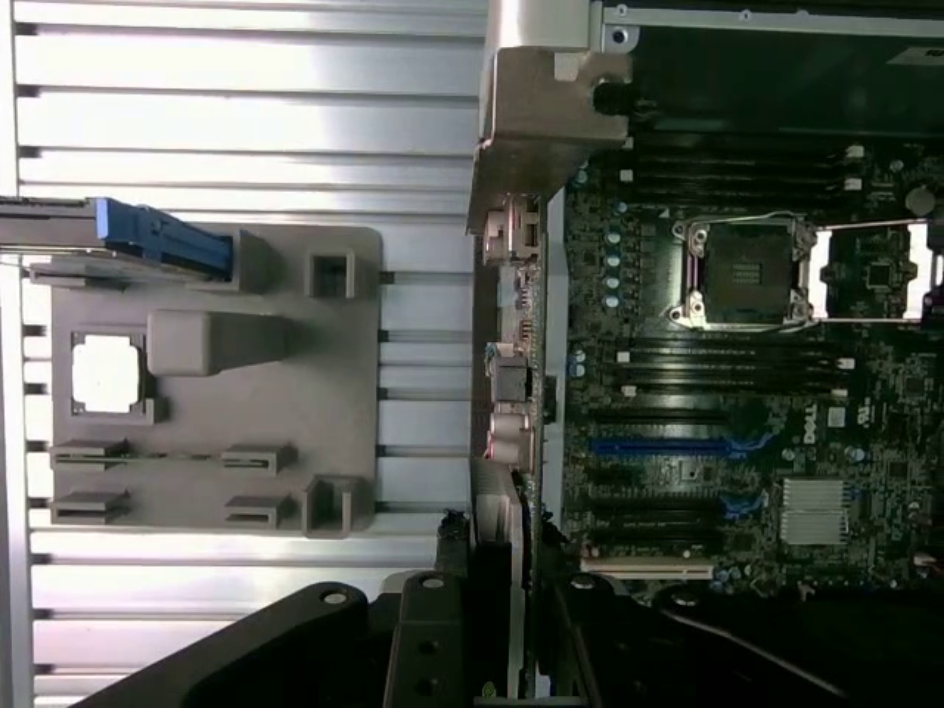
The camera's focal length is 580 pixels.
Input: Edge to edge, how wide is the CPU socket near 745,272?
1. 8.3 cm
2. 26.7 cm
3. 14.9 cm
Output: 1.
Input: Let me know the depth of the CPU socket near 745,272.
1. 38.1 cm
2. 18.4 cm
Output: 1.
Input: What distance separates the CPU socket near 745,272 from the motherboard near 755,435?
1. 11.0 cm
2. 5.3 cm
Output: 1.
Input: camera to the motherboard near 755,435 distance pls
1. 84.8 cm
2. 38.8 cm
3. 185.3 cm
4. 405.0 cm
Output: 2.
